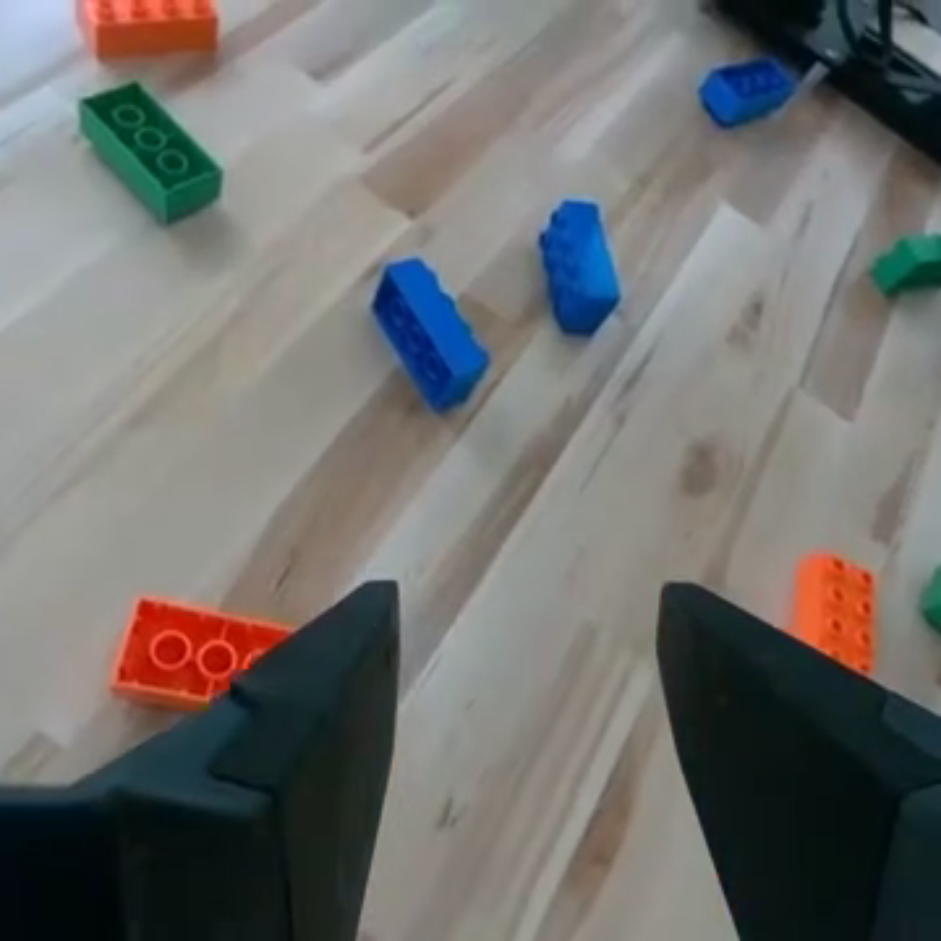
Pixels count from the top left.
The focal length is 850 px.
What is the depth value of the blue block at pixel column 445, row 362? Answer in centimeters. around 37.6 cm
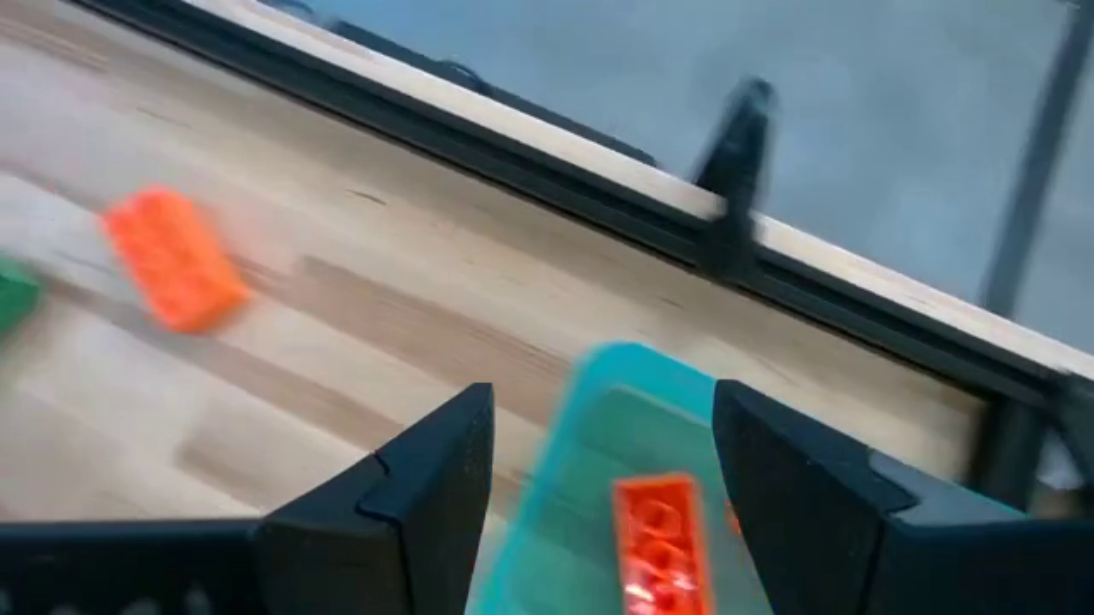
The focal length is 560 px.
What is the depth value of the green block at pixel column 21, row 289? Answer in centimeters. around 25.5 cm
